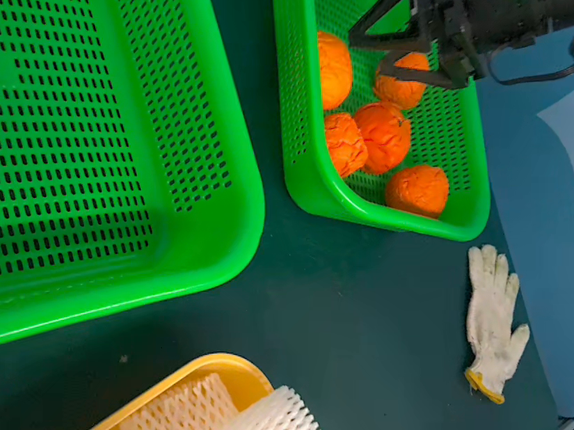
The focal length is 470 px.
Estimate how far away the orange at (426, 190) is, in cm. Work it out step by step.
True size ~ 6.7 cm
Edges: (389, 181), (448, 196)
Size in pixels = sqrt((448 - 389)**2 + (196 - 181)**2) = 61 px
Distance from the camera = focal length * true size / size in pixels = 470 * 6.7 / 61 = 51.6 cm
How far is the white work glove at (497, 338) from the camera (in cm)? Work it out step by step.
True size ~ 19.9 cm
Edges: (496, 403), (500, 254)
Size in pixels = sqrt((500 - 496)**2 + (403 - 254)**2) = 149 px
Distance from the camera = focal length * true size / size in pixels = 470 * 19.9 / 149 = 62.8 cm
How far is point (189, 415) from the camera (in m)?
0.327
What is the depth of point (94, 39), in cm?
37.3
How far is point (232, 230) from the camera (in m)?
0.328
